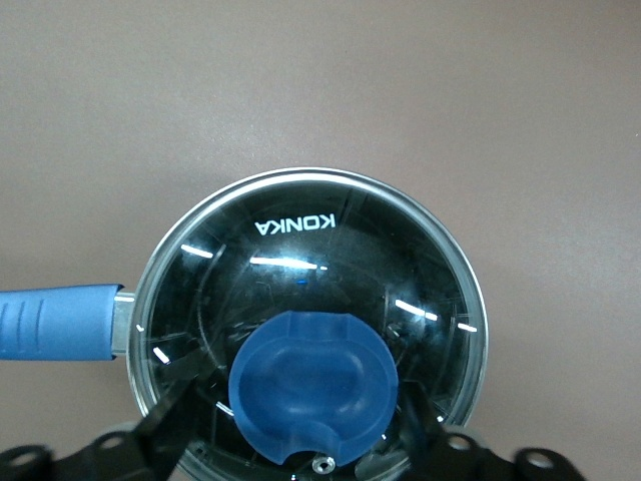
How long would a straight line from the blue lid knob at (x=313, y=386) to point (x=435, y=277) be in cm?
around 8.0 cm

Give me the range from the camera to point (x=238, y=444). Answer in cm.
around 17.5 cm

The blue lid knob at (x=313, y=386) vs point (x=255, y=158): is the first one nearer the camera? Reply YES or NO.
YES

